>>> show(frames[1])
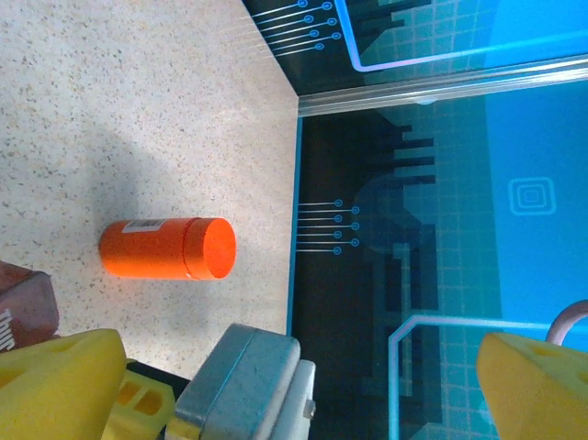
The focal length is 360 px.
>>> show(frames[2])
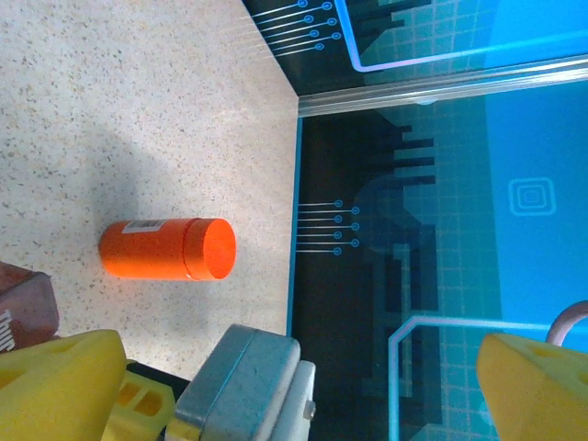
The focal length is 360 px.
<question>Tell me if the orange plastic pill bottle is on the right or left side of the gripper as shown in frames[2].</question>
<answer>left</answer>
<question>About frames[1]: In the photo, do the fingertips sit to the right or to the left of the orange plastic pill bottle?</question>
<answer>right</answer>
